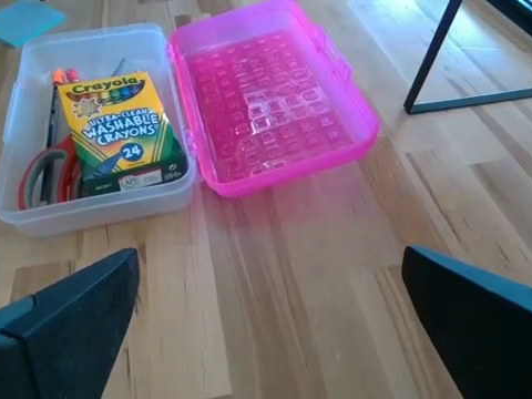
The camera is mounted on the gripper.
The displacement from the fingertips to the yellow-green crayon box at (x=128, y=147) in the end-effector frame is 9.0 centimetres to the left, 0.2 centimetres up and 15.3 centimetres forward.
